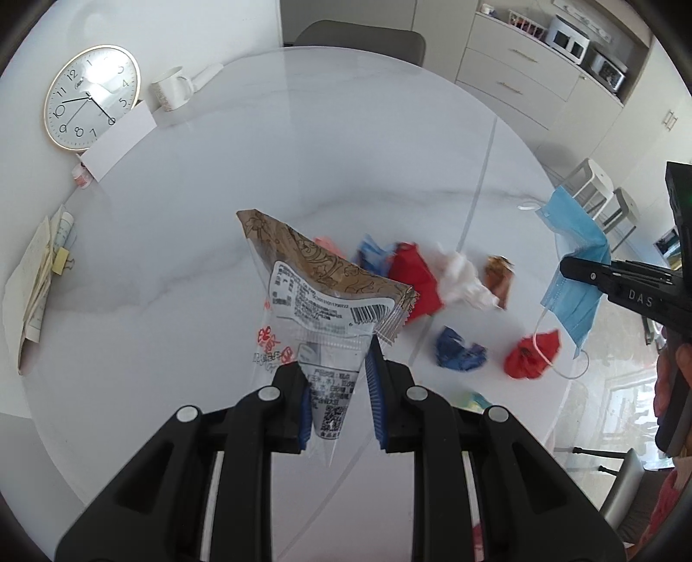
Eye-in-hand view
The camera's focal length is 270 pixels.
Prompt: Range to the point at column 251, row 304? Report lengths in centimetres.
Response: approx. 27.5 cm

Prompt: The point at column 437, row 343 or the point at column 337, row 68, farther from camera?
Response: the point at column 337, row 68

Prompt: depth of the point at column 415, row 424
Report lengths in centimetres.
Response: approx. 6.7 cm

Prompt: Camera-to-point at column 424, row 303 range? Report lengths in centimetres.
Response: approx. 24.2 cm

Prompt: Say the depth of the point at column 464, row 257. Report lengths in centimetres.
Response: approx. 27.9 cm

